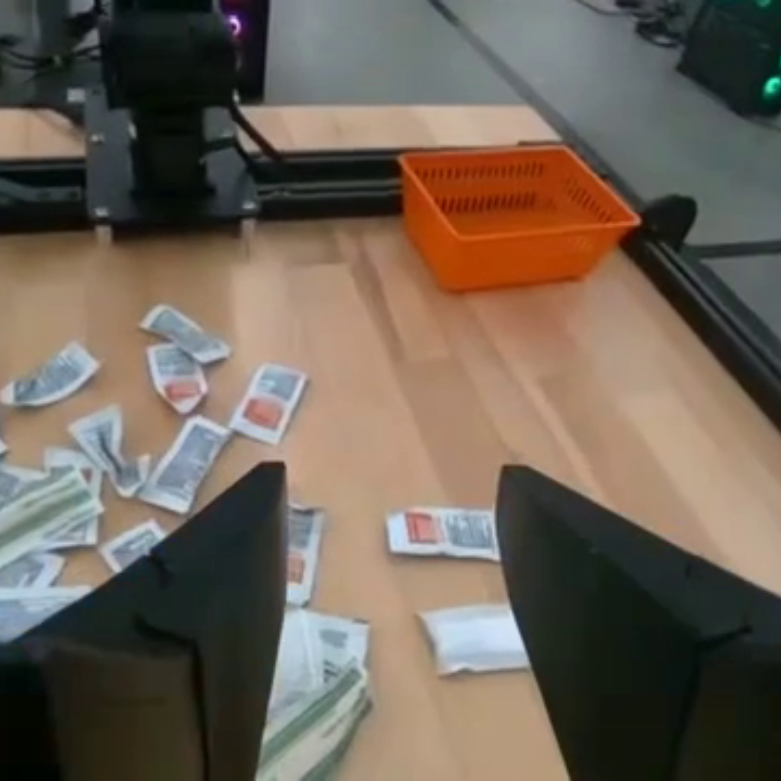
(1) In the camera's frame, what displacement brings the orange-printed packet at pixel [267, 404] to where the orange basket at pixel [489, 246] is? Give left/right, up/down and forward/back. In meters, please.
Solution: 0.149 metres right; 0.109 metres up; 0.072 metres forward
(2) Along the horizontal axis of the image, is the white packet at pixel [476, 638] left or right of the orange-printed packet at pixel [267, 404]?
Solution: right
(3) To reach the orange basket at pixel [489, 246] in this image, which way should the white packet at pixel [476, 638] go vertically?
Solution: up
